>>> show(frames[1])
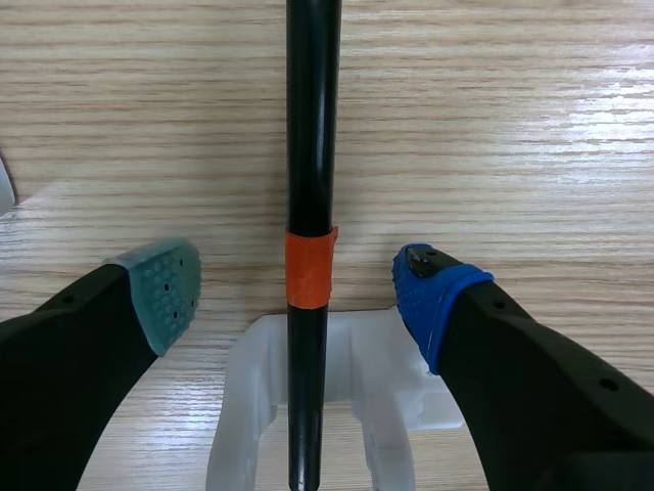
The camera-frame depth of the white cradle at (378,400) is 128 millimeters.
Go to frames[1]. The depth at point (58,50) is 103 millimeters.
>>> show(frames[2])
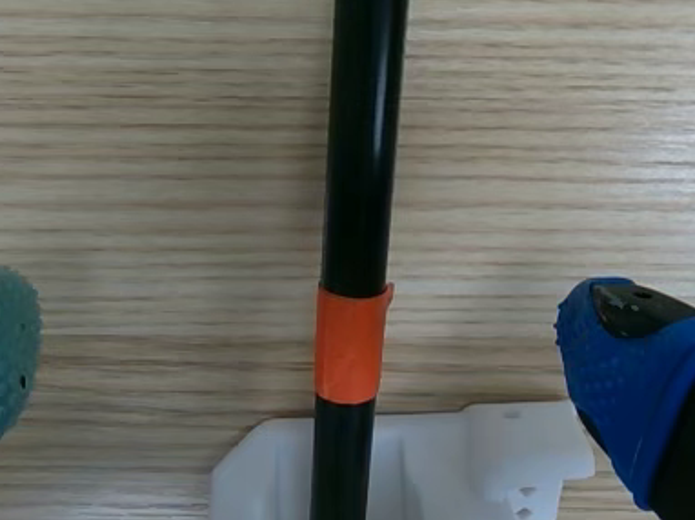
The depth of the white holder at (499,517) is 156 millimeters.
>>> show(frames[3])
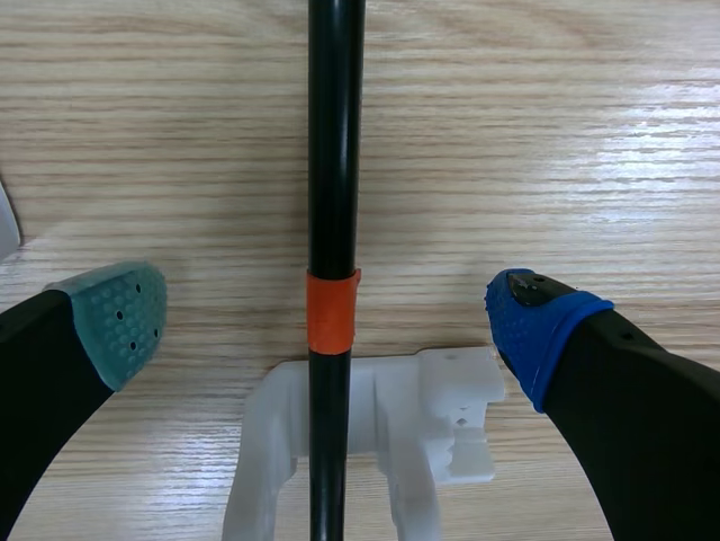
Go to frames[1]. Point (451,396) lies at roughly 141 millimeters from the camera.
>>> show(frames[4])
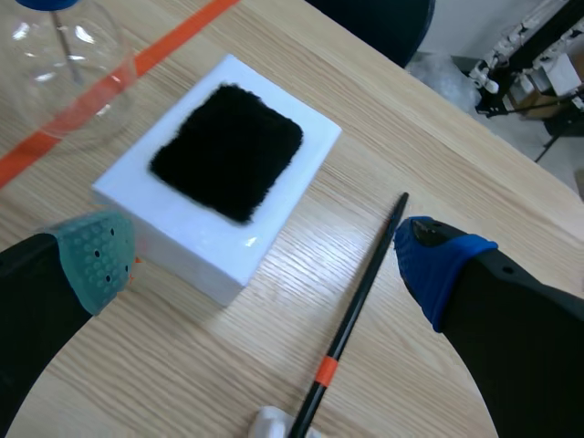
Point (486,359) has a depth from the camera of 81 millimeters.
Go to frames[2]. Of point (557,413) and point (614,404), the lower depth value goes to point (614,404).
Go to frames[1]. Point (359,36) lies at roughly 104 millimeters from the camera.
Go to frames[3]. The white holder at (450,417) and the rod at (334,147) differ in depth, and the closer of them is the rod.
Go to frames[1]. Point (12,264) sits 134 millimeters from the camera.
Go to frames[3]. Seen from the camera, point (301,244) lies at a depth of 134 millimeters.
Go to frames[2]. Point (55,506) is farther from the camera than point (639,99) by 40 millimeters.
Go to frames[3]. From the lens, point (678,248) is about 144 millimeters away.
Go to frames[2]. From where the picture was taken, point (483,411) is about 169 millimeters away.
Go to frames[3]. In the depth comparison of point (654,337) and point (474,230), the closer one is point (474,230).
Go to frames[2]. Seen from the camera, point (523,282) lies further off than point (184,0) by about 28 millimeters.
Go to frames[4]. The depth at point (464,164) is 431 millimeters.
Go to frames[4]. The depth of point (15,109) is 293 millimeters.
